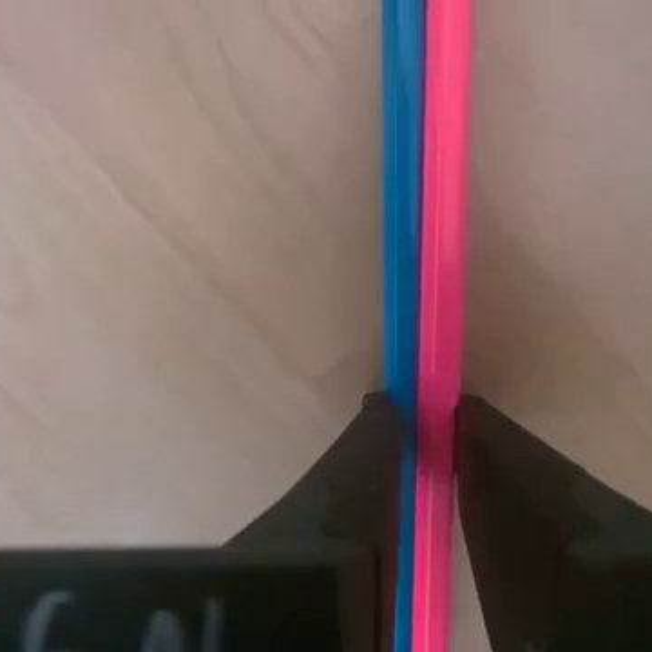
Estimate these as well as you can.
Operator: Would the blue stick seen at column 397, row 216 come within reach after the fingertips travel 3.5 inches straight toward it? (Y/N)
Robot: Y
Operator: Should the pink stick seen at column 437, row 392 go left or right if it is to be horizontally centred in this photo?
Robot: left
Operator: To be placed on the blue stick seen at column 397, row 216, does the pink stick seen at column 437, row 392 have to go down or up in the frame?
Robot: up
